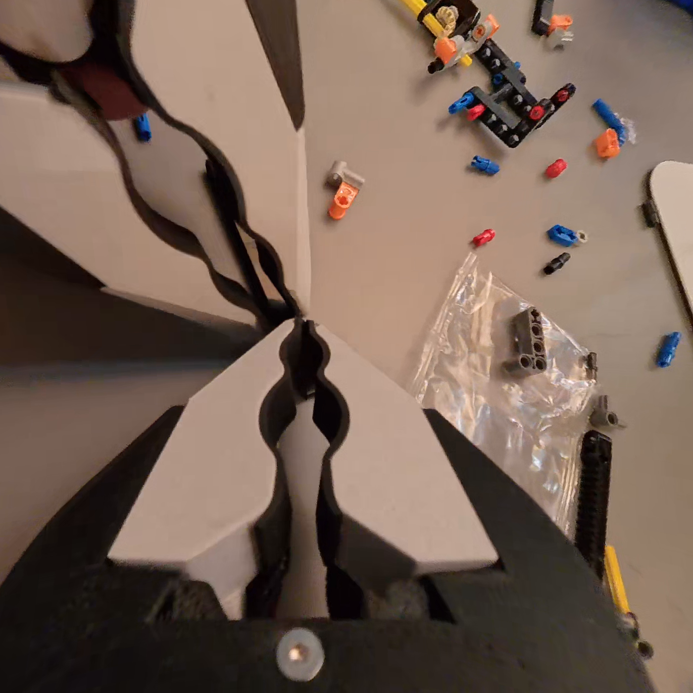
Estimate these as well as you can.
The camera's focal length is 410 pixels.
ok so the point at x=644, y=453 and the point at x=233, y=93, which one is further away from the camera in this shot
the point at x=644, y=453
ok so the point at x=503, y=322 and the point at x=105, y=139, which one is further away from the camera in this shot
the point at x=503, y=322
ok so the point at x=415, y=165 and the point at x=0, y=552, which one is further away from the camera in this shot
the point at x=415, y=165
